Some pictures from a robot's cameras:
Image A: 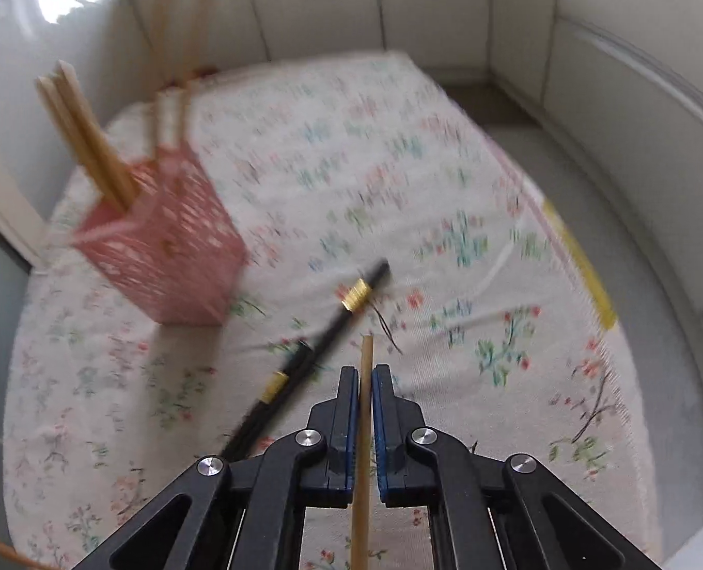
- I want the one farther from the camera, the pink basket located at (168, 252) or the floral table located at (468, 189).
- The floral table sits farther back.
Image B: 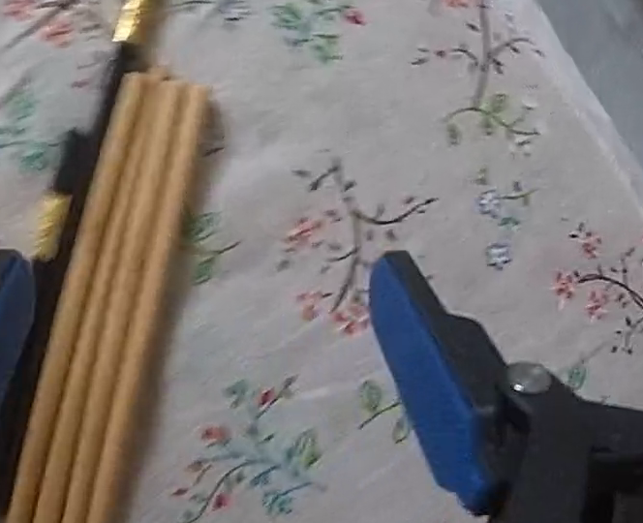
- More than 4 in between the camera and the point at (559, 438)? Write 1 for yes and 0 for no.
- 0
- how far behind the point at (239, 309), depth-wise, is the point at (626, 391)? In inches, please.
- by 1.3 in
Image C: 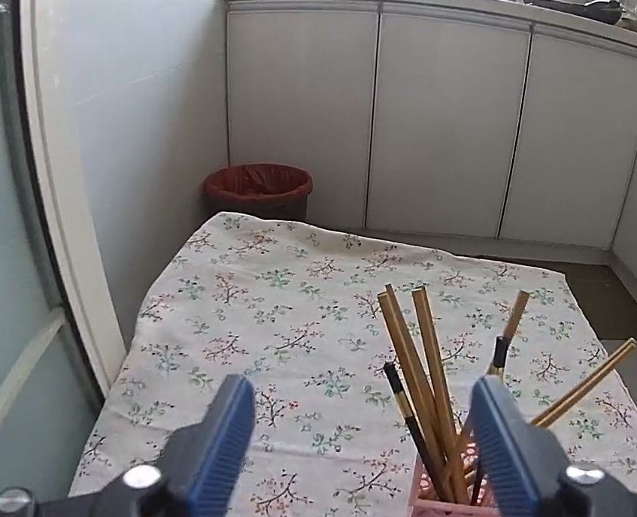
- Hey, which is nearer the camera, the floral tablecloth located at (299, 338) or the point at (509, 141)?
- The floral tablecloth located at (299, 338) is nearer the lens.
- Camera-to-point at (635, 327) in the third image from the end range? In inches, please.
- Maybe 16.1 in.
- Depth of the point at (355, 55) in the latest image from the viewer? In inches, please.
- Roughly 42.3 in.
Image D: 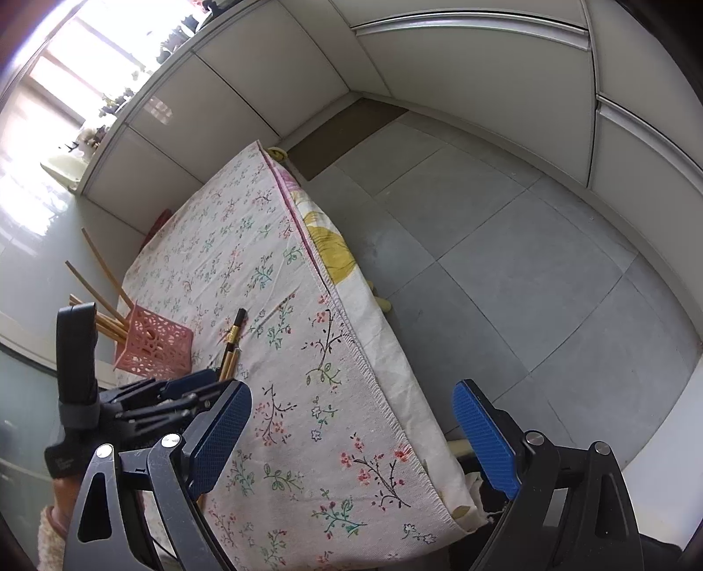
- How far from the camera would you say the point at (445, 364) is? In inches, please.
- It's 18.1 in away.
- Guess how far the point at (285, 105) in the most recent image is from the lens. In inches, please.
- 35.2 in.
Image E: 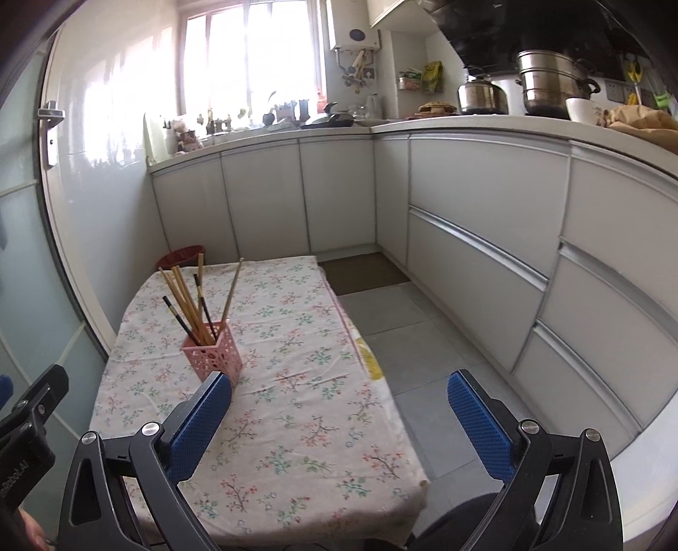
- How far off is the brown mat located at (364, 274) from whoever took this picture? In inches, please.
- 53.8 in from the camera.
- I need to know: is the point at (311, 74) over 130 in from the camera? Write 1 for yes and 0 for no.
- 0
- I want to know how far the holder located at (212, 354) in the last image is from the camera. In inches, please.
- Close to 14.5 in.
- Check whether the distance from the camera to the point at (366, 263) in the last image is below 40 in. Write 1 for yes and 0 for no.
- 0
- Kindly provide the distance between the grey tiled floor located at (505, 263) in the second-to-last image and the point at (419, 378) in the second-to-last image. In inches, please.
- Roughly 10.9 in.
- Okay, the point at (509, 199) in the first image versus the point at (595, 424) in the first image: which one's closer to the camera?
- The point at (595, 424) in the first image is the nearer one.
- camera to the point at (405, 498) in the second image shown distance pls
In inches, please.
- 7.5 in.
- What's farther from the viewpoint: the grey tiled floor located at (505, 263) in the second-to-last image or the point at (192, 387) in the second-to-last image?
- the grey tiled floor located at (505, 263) in the second-to-last image
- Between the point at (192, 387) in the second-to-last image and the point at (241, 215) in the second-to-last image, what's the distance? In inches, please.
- Somewhere around 11.3 in.
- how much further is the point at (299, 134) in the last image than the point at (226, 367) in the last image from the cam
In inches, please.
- 27.4 in farther.
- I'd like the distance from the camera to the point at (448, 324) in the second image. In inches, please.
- That's 4.1 in.
